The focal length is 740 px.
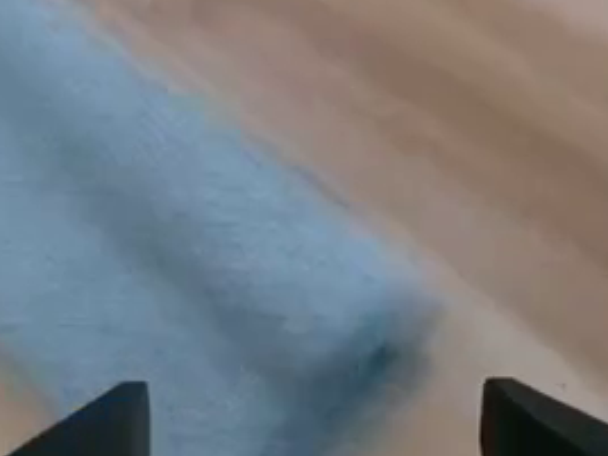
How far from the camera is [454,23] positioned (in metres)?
0.163

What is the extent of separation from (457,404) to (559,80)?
0.069 meters

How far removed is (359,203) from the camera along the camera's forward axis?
0.541 feet

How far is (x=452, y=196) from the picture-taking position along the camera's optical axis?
15.8cm

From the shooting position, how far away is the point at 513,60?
0.158 metres

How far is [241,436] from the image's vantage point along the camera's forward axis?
0.162 meters

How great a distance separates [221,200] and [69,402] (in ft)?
0.211

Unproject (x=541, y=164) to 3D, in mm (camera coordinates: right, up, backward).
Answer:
(47, 12, -153)

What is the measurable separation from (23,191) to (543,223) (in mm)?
130

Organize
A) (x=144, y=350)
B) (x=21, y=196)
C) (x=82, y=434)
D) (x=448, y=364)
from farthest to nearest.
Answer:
1. (x=21, y=196)
2. (x=144, y=350)
3. (x=448, y=364)
4. (x=82, y=434)

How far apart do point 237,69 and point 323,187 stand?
0.037m

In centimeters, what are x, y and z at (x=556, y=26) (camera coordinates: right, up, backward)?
(5.1, 4.0, -15.6)

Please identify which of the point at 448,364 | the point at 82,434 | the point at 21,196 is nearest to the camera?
the point at 82,434

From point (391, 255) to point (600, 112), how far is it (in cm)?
4.9

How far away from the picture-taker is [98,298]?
0.181m

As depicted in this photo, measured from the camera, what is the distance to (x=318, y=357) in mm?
158

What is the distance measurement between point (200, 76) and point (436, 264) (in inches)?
2.93

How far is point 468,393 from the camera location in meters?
0.151

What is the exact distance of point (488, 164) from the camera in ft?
0.514

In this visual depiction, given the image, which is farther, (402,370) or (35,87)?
(35,87)

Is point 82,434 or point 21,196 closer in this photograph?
point 82,434

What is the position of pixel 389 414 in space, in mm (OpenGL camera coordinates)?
(18, -40, -156)

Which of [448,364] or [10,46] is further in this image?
[10,46]
